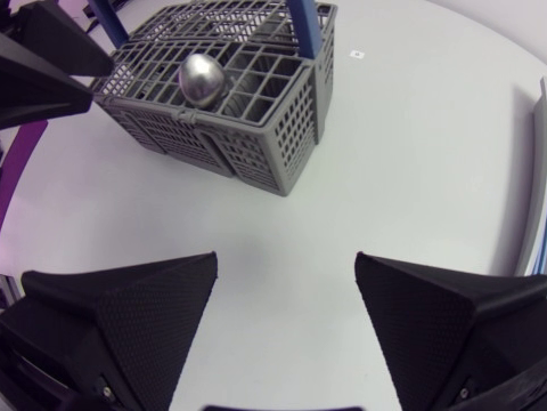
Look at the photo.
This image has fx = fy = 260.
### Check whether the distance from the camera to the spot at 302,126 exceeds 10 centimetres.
yes

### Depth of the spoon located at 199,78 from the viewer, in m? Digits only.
0.139

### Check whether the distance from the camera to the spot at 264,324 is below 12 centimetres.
no

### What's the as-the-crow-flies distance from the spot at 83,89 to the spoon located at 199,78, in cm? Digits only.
7.3

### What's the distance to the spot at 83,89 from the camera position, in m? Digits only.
0.084

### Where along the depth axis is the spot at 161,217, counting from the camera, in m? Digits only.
0.272

